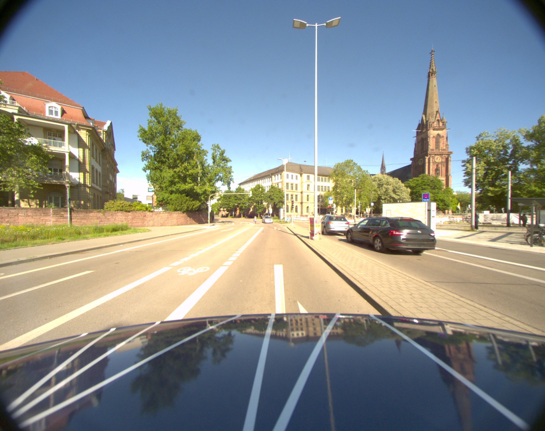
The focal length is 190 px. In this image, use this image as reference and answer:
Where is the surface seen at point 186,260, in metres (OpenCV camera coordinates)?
(-3.42, 1.69, 7.54)

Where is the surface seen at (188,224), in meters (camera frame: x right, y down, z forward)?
(-14.49, 1.13, 32.45)

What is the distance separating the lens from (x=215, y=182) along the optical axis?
36.1 m

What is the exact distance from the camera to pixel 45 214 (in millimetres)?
18988

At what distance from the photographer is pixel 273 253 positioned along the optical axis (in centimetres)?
868

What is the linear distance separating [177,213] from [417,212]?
102 ft

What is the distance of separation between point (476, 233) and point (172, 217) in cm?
3592

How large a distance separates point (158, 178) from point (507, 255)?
42178 mm

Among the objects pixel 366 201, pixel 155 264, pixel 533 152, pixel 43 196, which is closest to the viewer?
pixel 155 264

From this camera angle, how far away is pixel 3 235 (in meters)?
10.4

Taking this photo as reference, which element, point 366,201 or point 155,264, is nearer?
point 155,264

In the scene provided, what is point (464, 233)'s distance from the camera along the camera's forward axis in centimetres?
1705

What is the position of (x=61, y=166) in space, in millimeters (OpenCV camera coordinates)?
(-31607, -7576, 28475)

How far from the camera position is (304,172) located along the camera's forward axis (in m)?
79.7

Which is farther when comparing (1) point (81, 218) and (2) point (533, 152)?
(2) point (533, 152)

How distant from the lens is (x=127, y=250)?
10291 mm

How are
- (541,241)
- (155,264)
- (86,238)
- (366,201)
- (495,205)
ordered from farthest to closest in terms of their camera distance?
1. (366,201)
2. (495,205)
3. (86,238)
4. (541,241)
5. (155,264)

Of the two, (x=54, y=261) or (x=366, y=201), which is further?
(x=366, y=201)

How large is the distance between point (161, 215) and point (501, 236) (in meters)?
36.5

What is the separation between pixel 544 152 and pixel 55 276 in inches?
2471

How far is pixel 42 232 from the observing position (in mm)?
12138

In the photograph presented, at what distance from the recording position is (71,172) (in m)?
28.9

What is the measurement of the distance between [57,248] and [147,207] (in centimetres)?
1715
